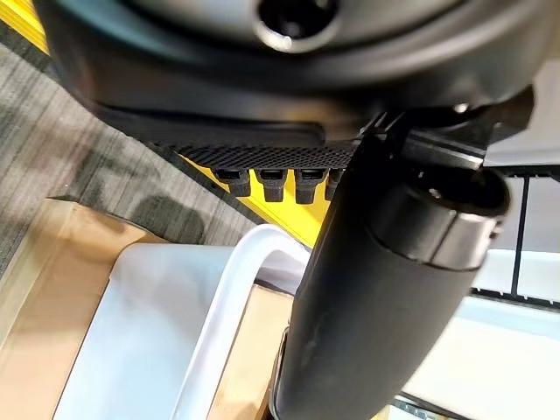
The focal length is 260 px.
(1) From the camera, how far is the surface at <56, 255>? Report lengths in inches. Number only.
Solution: 15.3
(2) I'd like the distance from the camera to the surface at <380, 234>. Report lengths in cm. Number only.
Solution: 6.4
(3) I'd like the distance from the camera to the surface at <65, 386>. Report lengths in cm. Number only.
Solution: 40.6
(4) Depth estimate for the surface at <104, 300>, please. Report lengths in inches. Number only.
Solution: 17.0
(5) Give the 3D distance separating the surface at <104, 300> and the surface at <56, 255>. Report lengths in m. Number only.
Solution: 0.100
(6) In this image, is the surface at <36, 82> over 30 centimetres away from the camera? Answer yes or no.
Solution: yes
